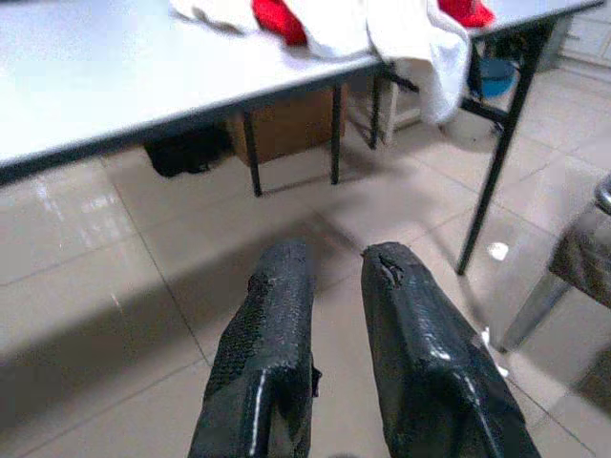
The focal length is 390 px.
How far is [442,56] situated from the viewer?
0.47 m

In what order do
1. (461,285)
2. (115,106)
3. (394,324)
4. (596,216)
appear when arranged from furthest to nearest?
(461,285) → (596,216) → (115,106) → (394,324)

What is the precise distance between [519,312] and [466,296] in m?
0.23

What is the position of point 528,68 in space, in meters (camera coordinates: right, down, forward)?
(0.437, -0.325, 0.762)

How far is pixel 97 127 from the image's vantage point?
0.32 m

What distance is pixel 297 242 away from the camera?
0.305ft

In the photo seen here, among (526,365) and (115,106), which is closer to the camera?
(115,106)

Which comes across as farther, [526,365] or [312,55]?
[526,365]

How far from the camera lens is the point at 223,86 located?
1.242 ft

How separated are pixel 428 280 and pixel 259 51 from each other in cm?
45.9

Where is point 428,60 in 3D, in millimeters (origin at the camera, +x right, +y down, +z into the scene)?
(135, -194, 436)

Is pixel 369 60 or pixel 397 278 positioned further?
pixel 369 60

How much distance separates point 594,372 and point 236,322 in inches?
44.45

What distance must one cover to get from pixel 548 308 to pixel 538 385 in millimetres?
210

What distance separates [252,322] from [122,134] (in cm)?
30.7

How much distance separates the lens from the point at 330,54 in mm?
423

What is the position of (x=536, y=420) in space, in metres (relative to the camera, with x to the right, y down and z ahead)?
(0.485, 0.404, 0.823)

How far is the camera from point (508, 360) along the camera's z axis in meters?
0.93

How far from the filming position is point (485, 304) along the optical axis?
41.28 inches

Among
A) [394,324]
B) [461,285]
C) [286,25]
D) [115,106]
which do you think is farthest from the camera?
[461,285]

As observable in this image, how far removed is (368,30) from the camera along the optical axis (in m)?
0.42

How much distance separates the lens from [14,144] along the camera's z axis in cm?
29.8

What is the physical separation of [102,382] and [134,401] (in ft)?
0.32
